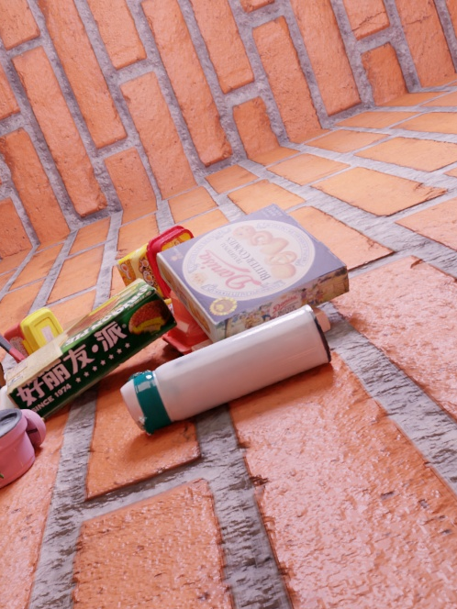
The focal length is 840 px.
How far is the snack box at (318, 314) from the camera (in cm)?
103.6
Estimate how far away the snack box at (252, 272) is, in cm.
106.4
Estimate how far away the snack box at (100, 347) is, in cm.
115.0
